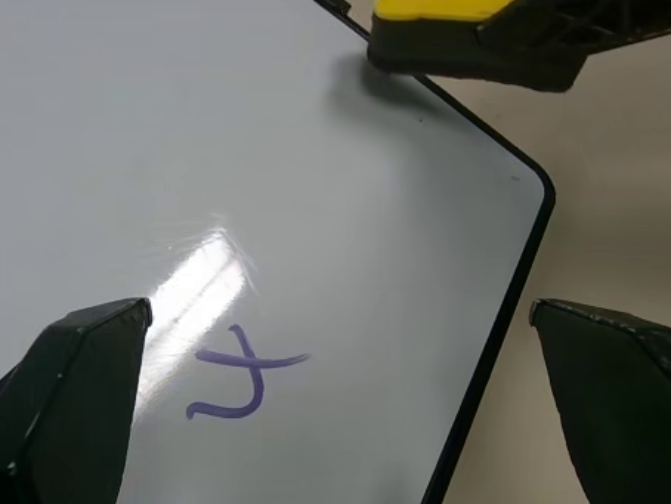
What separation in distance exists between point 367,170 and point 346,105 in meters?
0.027

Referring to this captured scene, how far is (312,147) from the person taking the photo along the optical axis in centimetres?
18.2

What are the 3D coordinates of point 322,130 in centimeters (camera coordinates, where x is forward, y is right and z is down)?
(18.8, -0.4, -3.9)

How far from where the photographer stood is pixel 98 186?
0.470 ft

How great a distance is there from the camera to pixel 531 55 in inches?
6.75

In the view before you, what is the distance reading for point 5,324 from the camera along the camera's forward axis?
0.116 meters

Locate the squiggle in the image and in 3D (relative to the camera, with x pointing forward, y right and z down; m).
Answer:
[257,387], at (0.135, -0.018, 0.032)

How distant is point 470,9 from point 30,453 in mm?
162

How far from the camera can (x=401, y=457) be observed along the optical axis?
14.1 centimetres

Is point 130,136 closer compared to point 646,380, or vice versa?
point 646,380

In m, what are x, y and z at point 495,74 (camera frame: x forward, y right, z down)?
(0.183, 0.049, -0.054)

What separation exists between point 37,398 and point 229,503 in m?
0.065

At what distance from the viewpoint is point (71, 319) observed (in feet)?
0.260

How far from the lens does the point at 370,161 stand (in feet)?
0.621

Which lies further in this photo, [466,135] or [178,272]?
[466,135]

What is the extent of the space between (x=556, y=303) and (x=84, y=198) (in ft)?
0.357

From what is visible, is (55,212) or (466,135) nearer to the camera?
(55,212)

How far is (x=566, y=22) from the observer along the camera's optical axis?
0.158 meters
